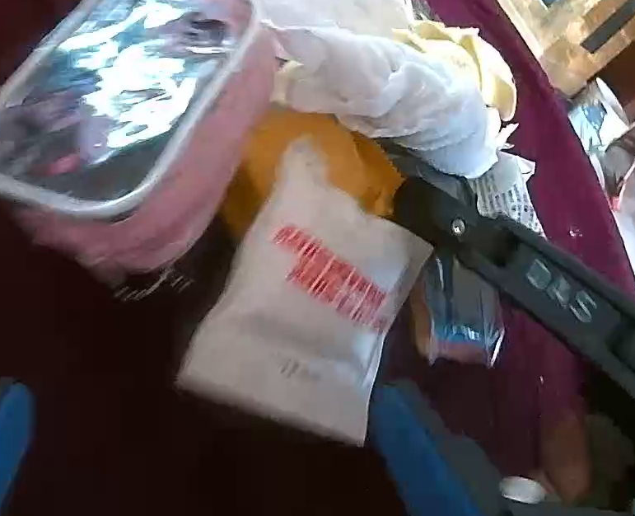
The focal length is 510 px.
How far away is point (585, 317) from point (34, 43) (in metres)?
0.207

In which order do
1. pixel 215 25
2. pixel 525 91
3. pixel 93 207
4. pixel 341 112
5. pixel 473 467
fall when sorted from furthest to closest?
pixel 525 91, pixel 341 112, pixel 215 25, pixel 93 207, pixel 473 467

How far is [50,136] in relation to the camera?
12.1 centimetres

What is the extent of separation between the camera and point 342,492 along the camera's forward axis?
0.514 feet

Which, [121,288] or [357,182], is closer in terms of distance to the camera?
[121,288]

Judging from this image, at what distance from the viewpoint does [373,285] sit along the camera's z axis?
17.0 centimetres

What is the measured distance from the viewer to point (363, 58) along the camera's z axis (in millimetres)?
170

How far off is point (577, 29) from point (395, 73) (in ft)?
6.821

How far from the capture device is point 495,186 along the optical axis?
0.246 meters

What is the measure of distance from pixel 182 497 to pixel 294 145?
109mm

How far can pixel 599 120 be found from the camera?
6.555 ft

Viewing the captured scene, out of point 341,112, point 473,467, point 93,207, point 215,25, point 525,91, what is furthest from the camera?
point 525,91

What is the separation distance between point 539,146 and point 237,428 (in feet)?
1.046

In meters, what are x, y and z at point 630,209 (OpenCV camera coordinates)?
(1.889, -0.256, 2.587)

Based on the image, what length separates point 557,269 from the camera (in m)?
0.126

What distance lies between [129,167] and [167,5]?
0.062 metres

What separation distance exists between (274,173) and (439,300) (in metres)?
0.079

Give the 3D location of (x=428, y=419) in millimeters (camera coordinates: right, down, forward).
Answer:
(25, 34, 102)

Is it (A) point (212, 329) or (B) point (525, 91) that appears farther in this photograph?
(B) point (525, 91)

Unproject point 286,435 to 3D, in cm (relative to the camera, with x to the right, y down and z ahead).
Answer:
(-0.8, 5.6, 15.4)

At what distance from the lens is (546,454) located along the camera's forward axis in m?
0.222

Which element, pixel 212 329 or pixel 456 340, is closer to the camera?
pixel 212 329

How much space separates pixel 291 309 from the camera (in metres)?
0.148
